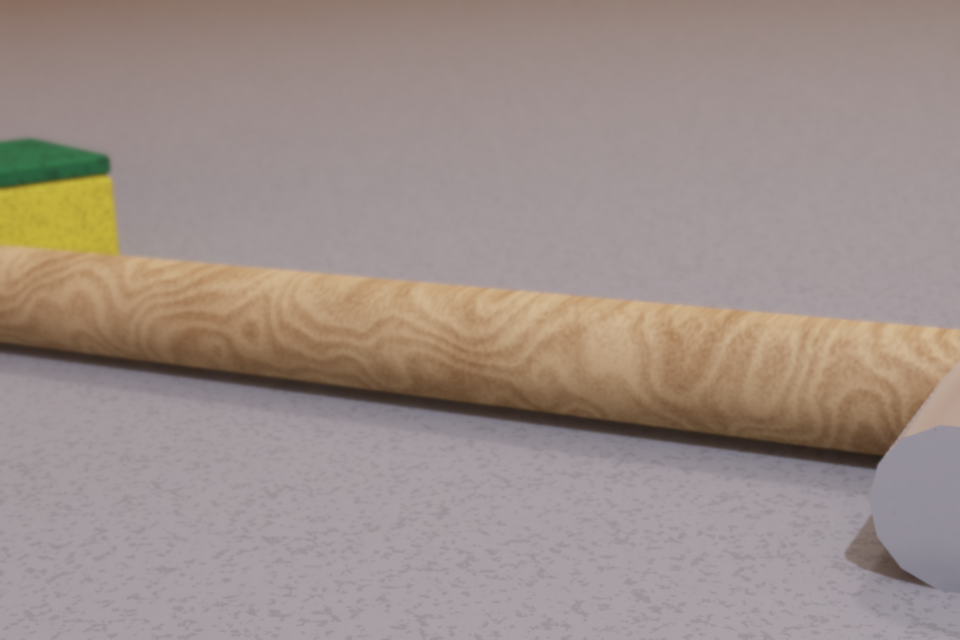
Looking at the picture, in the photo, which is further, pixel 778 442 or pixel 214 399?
pixel 214 399

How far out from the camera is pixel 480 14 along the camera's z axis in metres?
1.751

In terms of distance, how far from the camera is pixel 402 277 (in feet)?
1.463

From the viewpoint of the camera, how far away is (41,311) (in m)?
0.363

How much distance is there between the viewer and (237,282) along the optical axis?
1.118ft

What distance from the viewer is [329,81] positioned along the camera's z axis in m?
1.036

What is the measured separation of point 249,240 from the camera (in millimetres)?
508

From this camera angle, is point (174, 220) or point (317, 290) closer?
point (317, 290)

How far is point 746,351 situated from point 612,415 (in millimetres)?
33

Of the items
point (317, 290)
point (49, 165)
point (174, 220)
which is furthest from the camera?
point (174, 220)

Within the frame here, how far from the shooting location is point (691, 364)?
28.6 centimetres

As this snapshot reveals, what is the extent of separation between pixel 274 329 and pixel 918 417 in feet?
0.494

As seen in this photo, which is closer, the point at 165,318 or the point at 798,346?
the point at 798,346

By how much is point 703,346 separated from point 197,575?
0.345 ft

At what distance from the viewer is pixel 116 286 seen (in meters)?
0.354

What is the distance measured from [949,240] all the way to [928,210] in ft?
0.164

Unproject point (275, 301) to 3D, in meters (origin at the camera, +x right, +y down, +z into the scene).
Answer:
(-0.045, -0.004, 0.333)

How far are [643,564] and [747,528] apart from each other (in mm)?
23

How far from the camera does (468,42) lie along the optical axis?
133.6 centimetres

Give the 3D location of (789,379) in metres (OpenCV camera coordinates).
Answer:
(0.057, 0.011, 0.278)

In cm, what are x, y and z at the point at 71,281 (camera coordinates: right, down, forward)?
(-9.8, -0.9, 36.0)

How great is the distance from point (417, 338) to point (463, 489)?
48 millimetres

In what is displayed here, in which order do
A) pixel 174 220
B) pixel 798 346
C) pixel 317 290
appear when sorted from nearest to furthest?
pixel 798 346 → pixel 317 290 → pixel 174 220
